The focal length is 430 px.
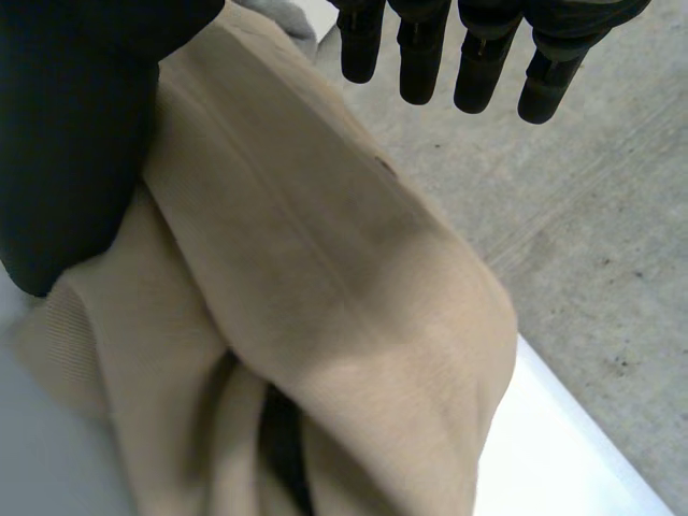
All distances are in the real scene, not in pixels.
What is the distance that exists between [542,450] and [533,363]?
0.821ft

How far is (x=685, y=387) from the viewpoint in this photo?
0.510m

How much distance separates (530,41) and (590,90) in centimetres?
12.8

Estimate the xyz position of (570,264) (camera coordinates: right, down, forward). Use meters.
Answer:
(0.323, 0.015, 0.592)

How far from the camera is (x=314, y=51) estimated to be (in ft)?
2.054

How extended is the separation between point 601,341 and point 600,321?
0.026 m

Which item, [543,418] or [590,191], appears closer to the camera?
[543,418]

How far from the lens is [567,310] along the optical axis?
1.926 ft

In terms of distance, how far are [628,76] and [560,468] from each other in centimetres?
55.1

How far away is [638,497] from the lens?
16.31 inches

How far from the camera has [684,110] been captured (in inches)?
21.48

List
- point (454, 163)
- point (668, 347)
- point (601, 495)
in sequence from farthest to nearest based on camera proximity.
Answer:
point (454, 163), point (668, 347), point (601, 495)

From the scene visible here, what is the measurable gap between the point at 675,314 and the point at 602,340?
0.288 feet

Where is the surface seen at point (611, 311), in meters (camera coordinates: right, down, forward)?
(0.361, 0.076, 0.560)

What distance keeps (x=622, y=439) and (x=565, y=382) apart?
0.295ft

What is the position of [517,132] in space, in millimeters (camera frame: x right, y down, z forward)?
(274, -188, 652)

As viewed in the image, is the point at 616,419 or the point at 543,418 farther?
the point at 616,419

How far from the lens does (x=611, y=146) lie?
58.3cm

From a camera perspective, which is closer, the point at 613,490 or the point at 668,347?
the point at 613,490

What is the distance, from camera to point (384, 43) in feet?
2.626

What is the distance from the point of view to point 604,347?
559mm

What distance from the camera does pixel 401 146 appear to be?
0.755m

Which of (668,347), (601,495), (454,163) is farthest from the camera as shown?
(454,163)
